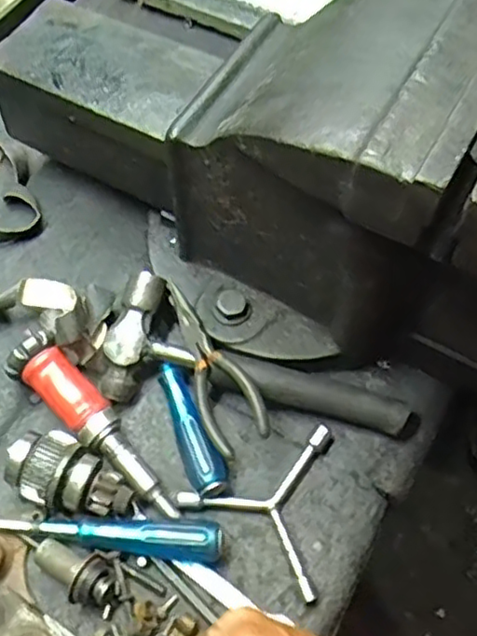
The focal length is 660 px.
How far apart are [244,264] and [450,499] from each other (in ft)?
3.441

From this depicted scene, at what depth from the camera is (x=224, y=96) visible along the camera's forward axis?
1.487ft

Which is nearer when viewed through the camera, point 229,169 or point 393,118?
point 393,118

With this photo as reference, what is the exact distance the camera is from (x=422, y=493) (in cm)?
140.6

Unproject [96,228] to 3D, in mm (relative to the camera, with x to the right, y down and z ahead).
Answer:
(-141, -90, 640)

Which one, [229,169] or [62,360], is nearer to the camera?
[229,169]

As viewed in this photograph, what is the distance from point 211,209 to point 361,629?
108.0 cm

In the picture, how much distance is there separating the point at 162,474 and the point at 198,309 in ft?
0.447

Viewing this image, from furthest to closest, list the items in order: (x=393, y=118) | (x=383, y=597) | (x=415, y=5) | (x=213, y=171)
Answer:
(x=383, y=597), (x=213, y=171), (x=415, y=5), (x=393, y=118)

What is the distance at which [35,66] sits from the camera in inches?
20.79

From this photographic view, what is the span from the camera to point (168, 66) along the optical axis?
1.725 feet

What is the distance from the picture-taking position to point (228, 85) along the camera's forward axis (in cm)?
45.9

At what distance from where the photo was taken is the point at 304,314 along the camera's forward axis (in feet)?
1.806

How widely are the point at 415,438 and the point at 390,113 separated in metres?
0.287

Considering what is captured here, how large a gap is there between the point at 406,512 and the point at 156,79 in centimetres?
111.7

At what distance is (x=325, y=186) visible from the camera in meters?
0.366

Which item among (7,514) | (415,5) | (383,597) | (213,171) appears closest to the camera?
(415,5)

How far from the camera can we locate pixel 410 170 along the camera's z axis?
323 mm

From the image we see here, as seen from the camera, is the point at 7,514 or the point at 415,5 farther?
the point at 7,514

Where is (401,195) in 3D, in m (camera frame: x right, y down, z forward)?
(0.081, -0.062, 0.332)

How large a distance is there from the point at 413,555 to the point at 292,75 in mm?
1168

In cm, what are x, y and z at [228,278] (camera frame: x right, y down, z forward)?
(-0.9, -3.5, 56.5)

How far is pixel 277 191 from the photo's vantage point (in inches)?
16.74
